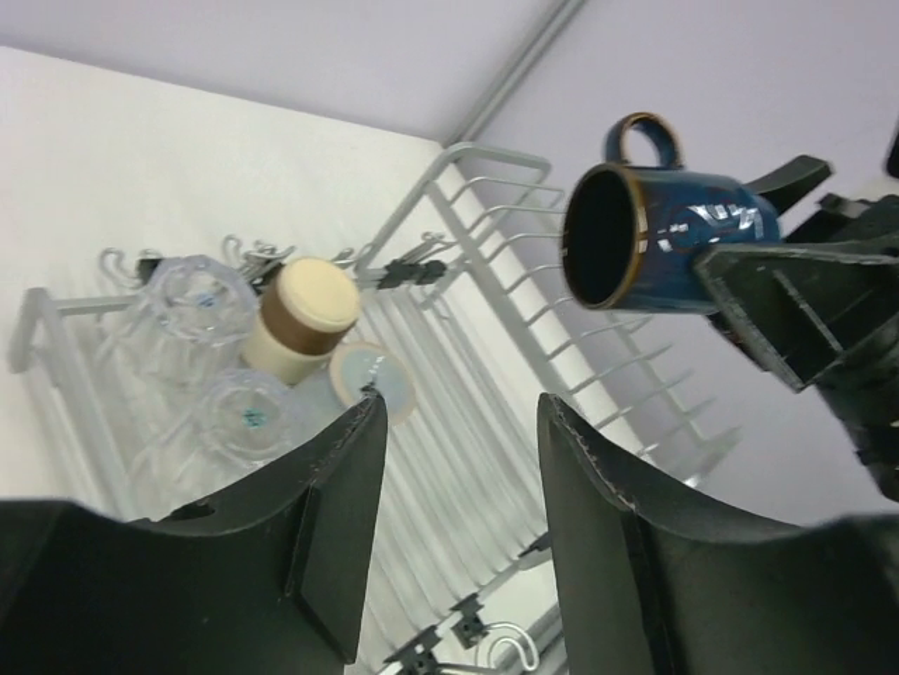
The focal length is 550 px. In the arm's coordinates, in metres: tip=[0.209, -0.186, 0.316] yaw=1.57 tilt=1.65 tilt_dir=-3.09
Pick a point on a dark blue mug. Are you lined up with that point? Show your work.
Dark blue mug: at (638, 225)
Going straight down, the gripper lands at: (171, 666)
Error right in the picture ≈ 0.056 m
Error up in the picture ≈ 0.090 m
Picture right, in the arm's axes = (cos(yaw), sin(yaw)) = (cos(1.57), sin(1.57)) = (0.001, 1.000)
Picture up, in the arm's axes = (-sin(yaw), cos(yaw)) = (-1.000, 0.001)
Move = error right × picture right + error up × picture up = 0.056 × (0.001, 1.000) + 0.090 × (-1.000, 0.001) = (-0.090, 0.056) m
New position = tip + move = (0.209, -0.186) + (-0.090, 0.056) = (0.119, -0.130) m
Length of the move = √((-0.090)² + 0.056²) = 0.106 m
Lined up (within 0.02 m)? 0.106 ≥ 0.02, so no
